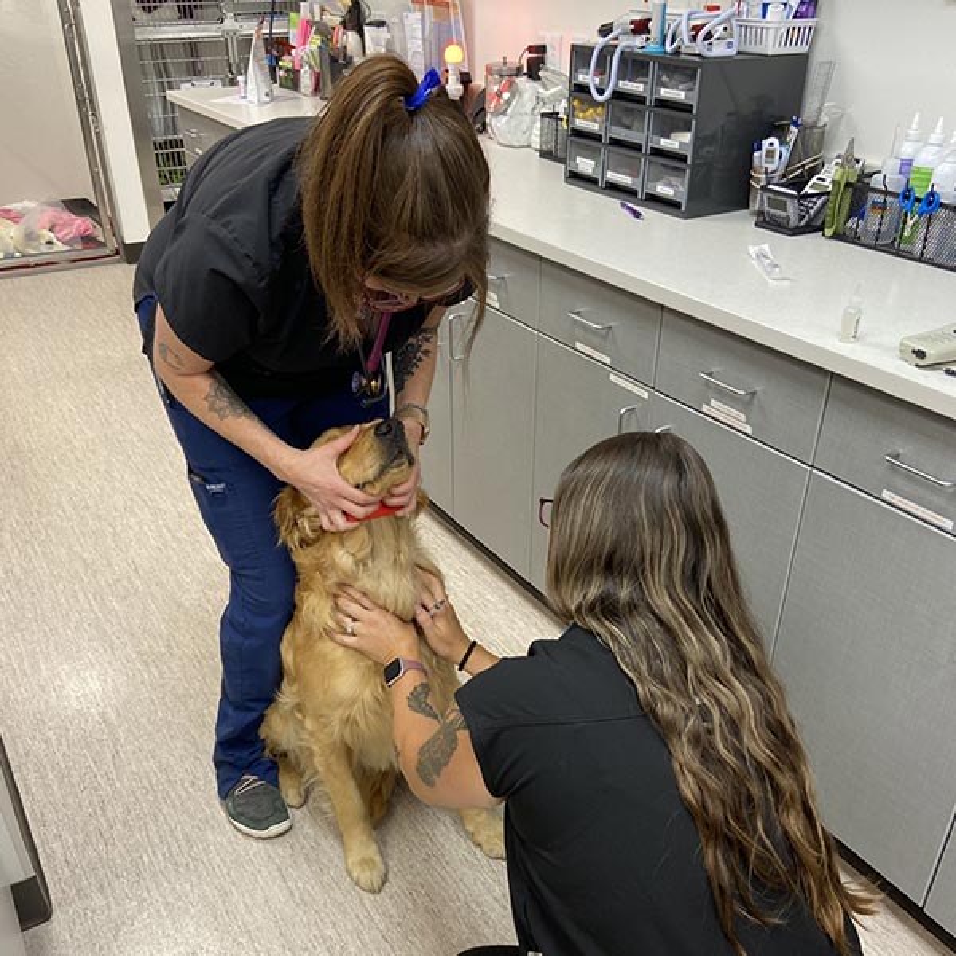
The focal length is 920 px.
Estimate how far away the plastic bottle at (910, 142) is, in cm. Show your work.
Edge pixels: (920, 114), (899, 175)
True size across the view: about 12.5 cm
Size in the image = sqrt((920 - 899)^2 + (175 - 114)^2) = 65 px
Depth = focal length * true size / size in the image = 920 * 12.5 / 65 = 176.9 cm
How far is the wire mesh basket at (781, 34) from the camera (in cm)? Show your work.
Edge pixels: (737, 34), (814, 35)
True size across the view: about 16.5 cm
Size in the image = sqrt((814 - 737)^2 + (35 - 34)^2) = 77 px
Depth = focal length * true size / size in the image = 920 * 16.5 / 77 = 197.1 cm
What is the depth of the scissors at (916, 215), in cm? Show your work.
Edge pixels: (909, 182), (908, 248)
True size across the view: about 12.3 cm
Size in the image = sqrt((909 - 908)^2 + (248 - 182)^2) = 66 px
Depth = focal length * true size / size in the image = 920 * 12.3 / 66 = 171.5 cm
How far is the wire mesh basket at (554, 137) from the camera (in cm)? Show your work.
Edge pixels: (554, 111), (552, 160)
True size across the view: about 13.5 cm
Size in the image = sqrt((554 - 552)^2 + (160 - 111)^2) = 49 px
Depth = focal length * true size / size in the image = 920 * 13.5 / 49 = 253.5 cm
